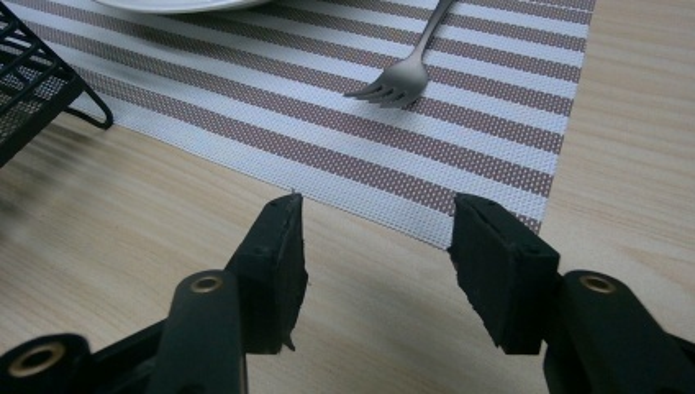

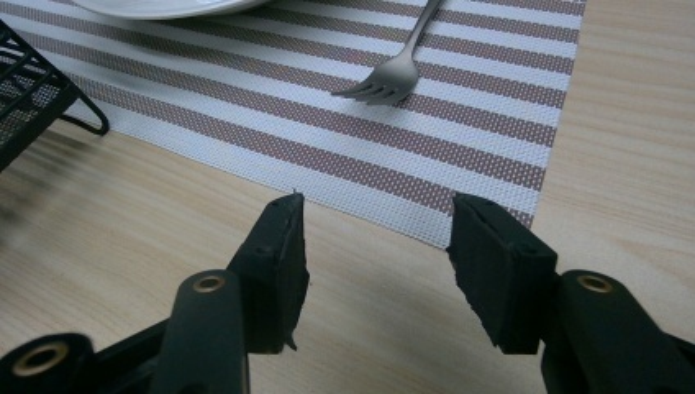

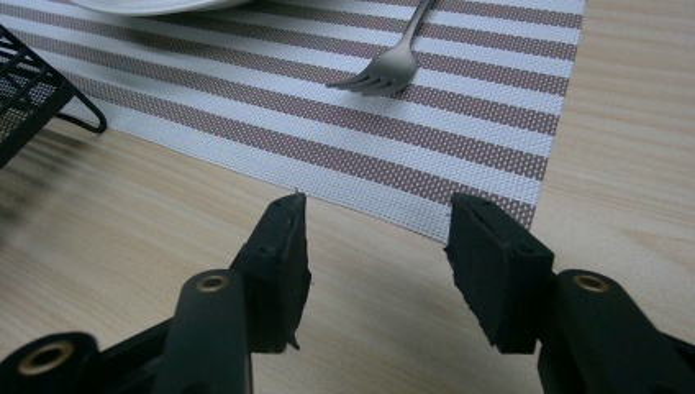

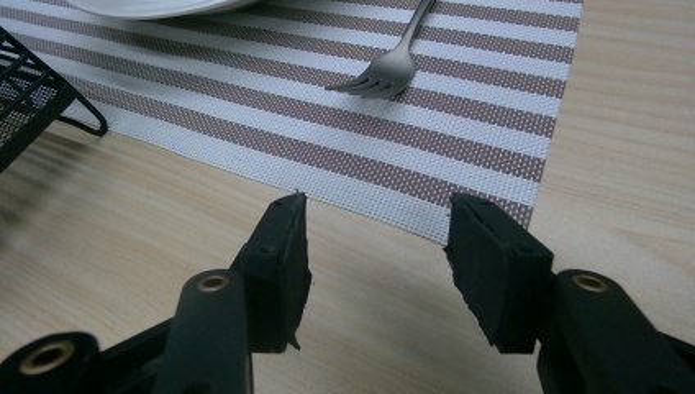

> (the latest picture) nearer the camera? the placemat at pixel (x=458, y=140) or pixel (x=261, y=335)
Pixel (x=261, y=335) is closer to the camera.
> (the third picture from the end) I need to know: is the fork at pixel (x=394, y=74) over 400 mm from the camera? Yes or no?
no
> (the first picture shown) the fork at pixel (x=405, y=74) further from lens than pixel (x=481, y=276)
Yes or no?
yes
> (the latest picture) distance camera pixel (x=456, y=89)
Estimated at 166 mm.
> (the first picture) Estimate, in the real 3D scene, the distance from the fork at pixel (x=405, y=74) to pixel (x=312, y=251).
About 101 mm apart.
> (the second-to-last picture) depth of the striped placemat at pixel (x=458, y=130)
The camera is 153 mm from the striped placemat at pixel (x=458, y=130).
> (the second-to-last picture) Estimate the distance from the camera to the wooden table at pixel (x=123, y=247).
Somewhere near 151 mm.
